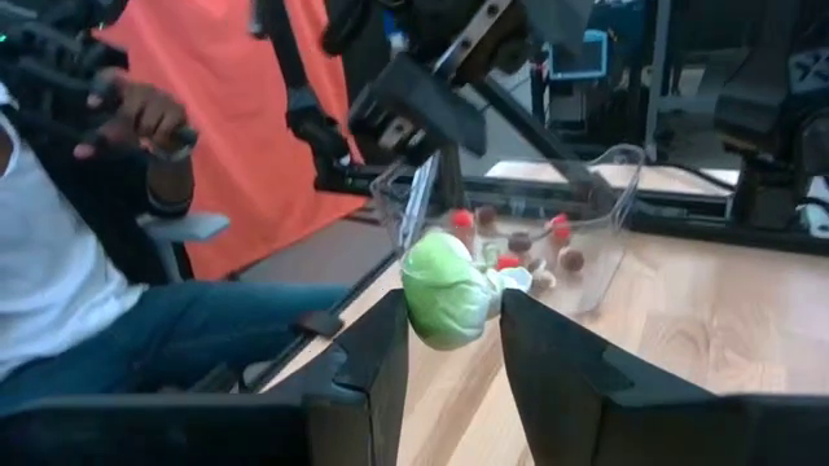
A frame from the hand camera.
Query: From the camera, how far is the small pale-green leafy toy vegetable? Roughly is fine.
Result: 92mm.
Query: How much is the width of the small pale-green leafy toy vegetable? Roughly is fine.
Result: 25mm.
